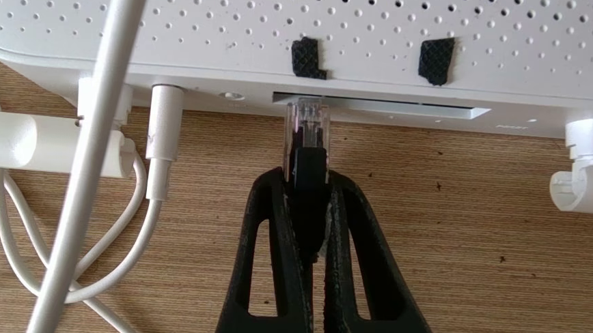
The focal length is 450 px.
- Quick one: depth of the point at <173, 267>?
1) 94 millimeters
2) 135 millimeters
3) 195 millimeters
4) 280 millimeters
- 2
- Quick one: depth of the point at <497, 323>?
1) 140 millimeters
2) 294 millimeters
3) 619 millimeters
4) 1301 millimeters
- 1
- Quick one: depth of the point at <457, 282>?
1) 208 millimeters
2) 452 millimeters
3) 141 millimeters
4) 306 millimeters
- 3
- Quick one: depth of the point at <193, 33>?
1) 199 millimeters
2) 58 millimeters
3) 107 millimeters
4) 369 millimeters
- 3
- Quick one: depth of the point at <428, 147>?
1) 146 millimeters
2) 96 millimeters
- 1
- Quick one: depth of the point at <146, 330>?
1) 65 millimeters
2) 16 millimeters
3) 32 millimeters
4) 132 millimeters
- 4
